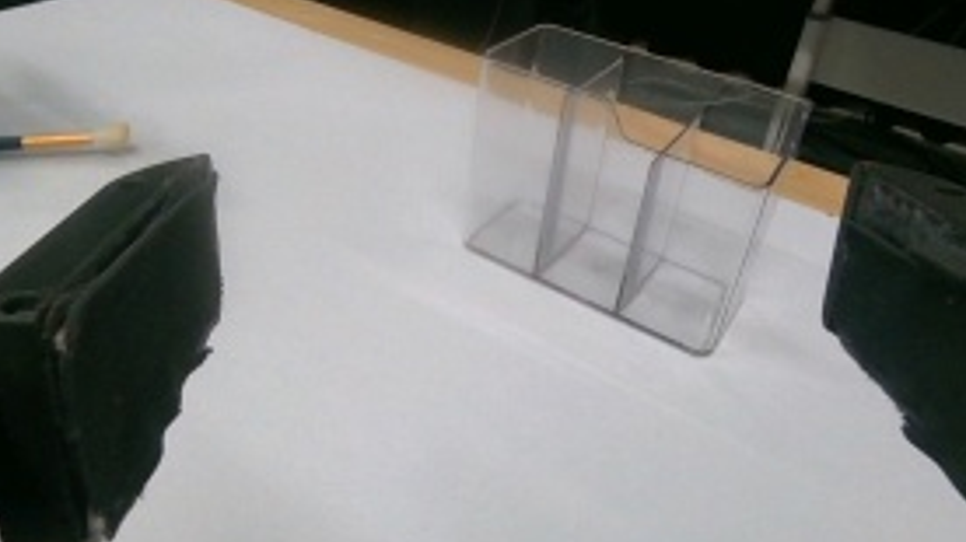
Determine whether the organiser is narrower than 23 cm. Yes
I want to know how far the organiser is from the camera. Measure in centimeters. Round it. 30
